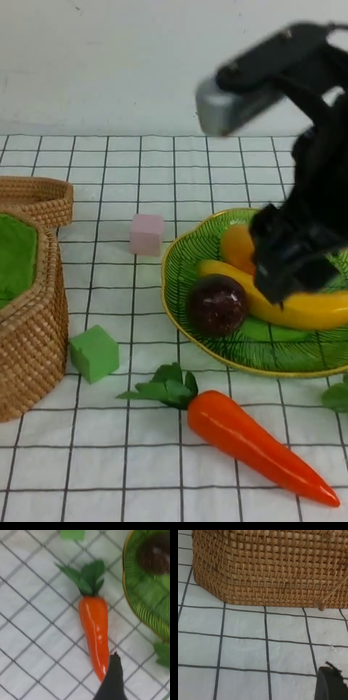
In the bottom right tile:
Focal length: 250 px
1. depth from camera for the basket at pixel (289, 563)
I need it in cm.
27.5
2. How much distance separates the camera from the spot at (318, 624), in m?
0.309
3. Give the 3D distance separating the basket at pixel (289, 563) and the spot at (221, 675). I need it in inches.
5.4
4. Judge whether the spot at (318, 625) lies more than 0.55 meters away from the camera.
no
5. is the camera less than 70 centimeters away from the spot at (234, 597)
yes
